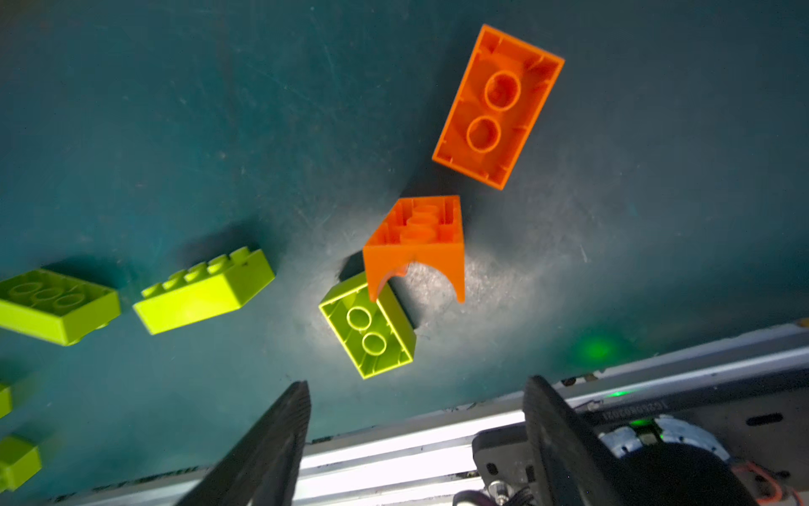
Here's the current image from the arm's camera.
Approaching the lime brick at column 372, row 327 to sweep it apart from the orange brick at column 512, row 72: come at it from the left or right, in camera terms?
Right.
If you sort the orange brick at column 512, row 72 and the lime brick at column 372, row 327 by x ascending, which is at index 0, the orange brick at column 512, row 72 or the lime brick at column 372, row 327?
The lime brick.
If you crop this photo from the top edge downward, is the orange brick at column 512, row 72 the last of the two to be cut away, compared with the lime brick at column 372, row 327?
No.
